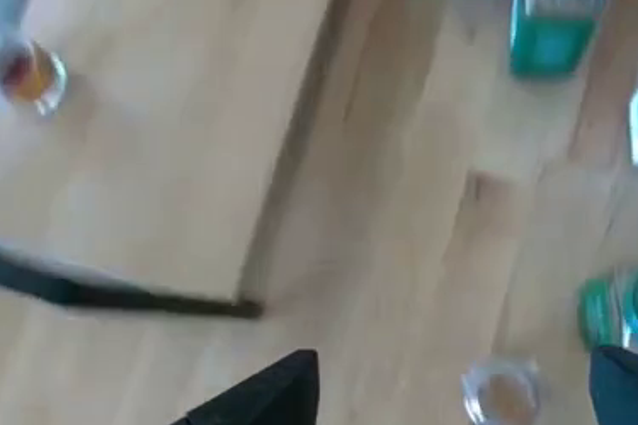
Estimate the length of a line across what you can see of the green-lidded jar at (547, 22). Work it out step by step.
Physical span ≈ 4.6 cm
Opposite edges: (511, 22), (596, 22)
Apparent span = 596 − 511 = 85 px
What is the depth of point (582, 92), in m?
0.36
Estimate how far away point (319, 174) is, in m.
0.37
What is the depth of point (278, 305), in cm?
36.0
